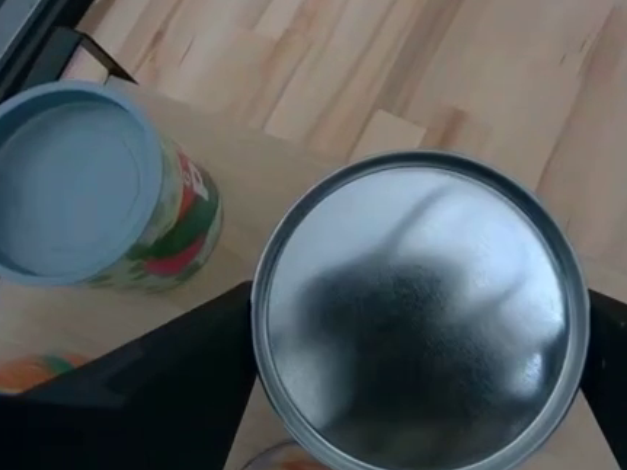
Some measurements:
What lateral offset separates the blue-grey-lidded can located at x=74, y=188 from the gripper's fingertips?
[A] right by 10.4 cm
[B] left by 10.4 cm

[B]

Robot, how far forward along the approach axis is the blue-grey-lidded can located at x=74, y=188 from your fingertips?
[A] 16.6 cm
[B] 4.2 cm
[C] 2.1 cm
[D] 8.4 cm

[B]

vertical gripper-frame offset to the blue-grey-lidded can located at x=74, y=188?

up by 1.8 cm

